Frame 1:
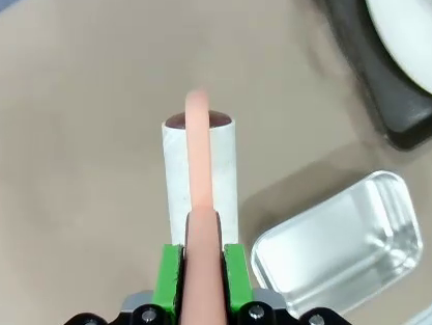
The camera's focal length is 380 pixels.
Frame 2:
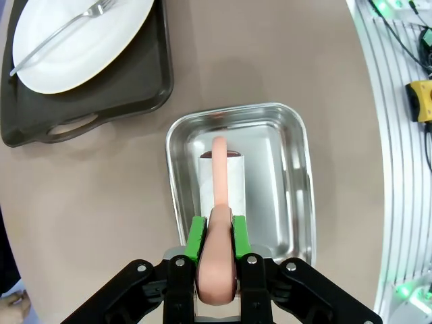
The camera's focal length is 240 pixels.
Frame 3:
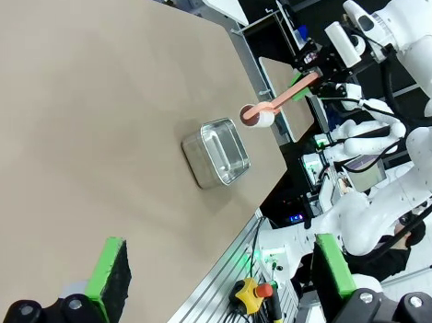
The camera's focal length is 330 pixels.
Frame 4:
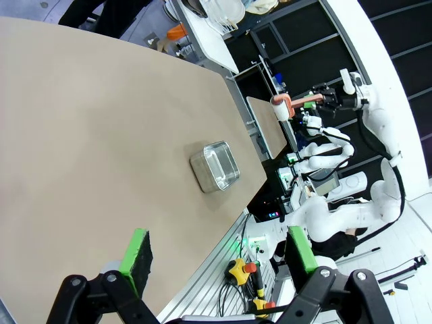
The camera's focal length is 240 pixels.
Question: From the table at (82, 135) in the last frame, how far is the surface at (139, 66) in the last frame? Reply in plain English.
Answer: 12.0 inches

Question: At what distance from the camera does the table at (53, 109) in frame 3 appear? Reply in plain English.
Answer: Around 15.6 inches.

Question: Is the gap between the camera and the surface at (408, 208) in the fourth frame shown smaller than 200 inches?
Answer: yes

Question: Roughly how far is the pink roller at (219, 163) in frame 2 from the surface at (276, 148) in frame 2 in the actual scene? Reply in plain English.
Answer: That's roughly 4.2 inches.

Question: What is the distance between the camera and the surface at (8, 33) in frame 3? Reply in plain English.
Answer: Maybe 14.1 inches.

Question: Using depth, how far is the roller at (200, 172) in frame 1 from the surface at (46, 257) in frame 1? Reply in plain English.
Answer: About 12.2 inches.

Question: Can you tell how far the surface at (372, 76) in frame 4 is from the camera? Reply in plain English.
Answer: About 128.0 inches from the camera.

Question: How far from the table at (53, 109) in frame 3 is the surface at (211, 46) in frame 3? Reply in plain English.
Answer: I'd say 27.0 inches.

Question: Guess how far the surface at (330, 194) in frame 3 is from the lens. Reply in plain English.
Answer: Somewhere near 96.4 inches.

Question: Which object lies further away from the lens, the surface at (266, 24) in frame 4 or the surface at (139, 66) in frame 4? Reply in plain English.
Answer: It's the surface at (266, 24) in frame 4.

